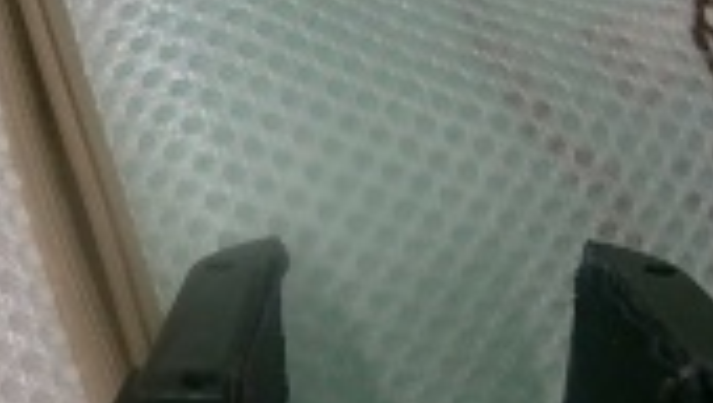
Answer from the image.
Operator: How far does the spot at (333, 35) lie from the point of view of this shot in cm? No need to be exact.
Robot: 14 cm
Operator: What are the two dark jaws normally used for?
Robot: They are normally used for grasping and holding objects.
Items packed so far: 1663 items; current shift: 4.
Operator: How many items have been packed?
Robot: 1663 items have been packed so far.
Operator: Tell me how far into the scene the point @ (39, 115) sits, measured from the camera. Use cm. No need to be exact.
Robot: 13 cm
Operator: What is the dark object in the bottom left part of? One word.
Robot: Gripper
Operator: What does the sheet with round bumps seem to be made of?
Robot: It seems to be made of clear plastic.
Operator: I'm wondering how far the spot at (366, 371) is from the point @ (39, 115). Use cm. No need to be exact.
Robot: 6 cm
